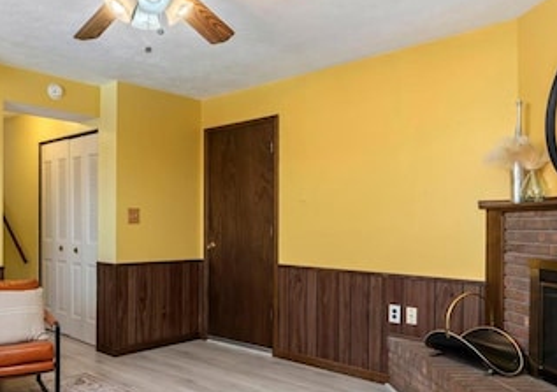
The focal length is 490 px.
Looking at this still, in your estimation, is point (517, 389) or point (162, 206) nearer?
point (517, 389)

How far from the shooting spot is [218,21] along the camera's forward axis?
2.51 metres

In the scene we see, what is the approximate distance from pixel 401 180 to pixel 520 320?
1.24m

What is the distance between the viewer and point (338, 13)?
320cm

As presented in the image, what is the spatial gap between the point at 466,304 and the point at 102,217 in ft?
9.96

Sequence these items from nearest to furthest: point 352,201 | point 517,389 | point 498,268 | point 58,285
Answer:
point 517,389, point 498,268, point 352,201, point 58,285

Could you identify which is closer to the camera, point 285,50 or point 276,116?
point 285,50

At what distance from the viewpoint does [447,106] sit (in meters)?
3.67

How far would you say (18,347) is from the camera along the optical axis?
2662 mm

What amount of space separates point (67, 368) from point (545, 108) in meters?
3.69

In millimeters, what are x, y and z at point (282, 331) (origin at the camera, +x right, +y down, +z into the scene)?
(12, 1206, 4316)

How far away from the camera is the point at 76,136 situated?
4.87 metres

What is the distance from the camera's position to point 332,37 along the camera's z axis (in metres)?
3.58

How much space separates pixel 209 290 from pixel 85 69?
2370 mm

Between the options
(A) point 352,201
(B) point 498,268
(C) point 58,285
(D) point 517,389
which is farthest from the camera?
(C) point 58,285

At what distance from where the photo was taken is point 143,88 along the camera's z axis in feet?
15.0

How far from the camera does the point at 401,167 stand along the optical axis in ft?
12.5

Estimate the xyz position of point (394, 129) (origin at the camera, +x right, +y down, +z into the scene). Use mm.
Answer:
(795, -453, 3876)

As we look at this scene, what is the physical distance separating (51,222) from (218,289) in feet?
6.64

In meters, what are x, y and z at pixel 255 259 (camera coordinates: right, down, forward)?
(-0.24, 0.61, 4.62)

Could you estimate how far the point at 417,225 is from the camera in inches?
147

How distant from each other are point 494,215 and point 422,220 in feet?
1.74

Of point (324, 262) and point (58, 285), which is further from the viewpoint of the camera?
point (58, 285)
